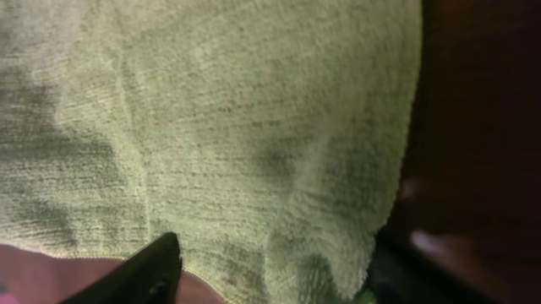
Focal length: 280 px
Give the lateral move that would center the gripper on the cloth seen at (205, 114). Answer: 0.029 m left
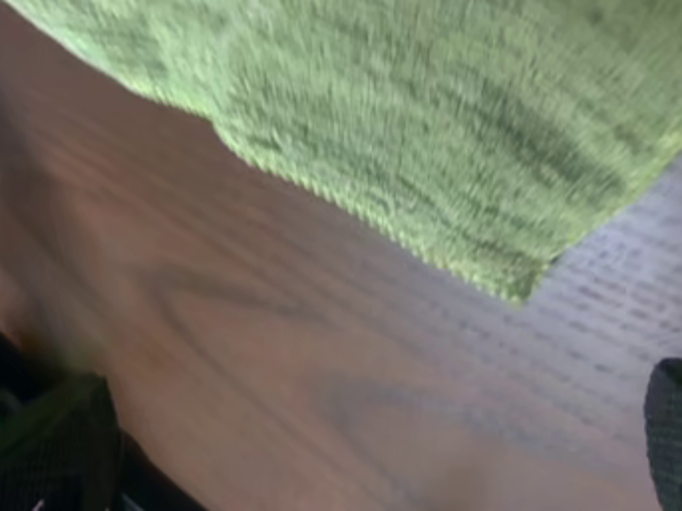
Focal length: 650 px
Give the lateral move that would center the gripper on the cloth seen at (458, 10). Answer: 0.017 m right
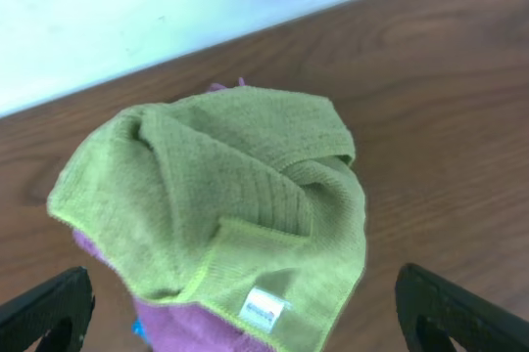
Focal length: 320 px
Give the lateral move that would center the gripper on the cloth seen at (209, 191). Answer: 0.014 m left
